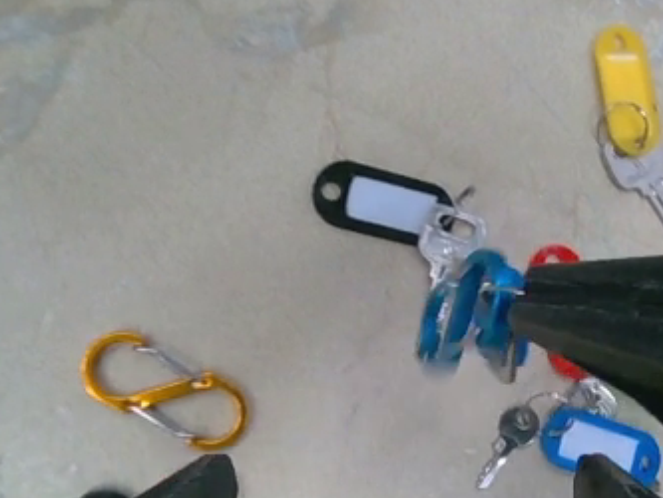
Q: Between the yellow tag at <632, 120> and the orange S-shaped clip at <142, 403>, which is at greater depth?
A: the yellow tag
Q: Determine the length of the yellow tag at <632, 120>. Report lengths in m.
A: around 0.049 m
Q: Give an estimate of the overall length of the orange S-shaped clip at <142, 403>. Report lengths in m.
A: around 0.052 m
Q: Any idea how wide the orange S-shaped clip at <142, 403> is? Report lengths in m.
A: around 0.020 m
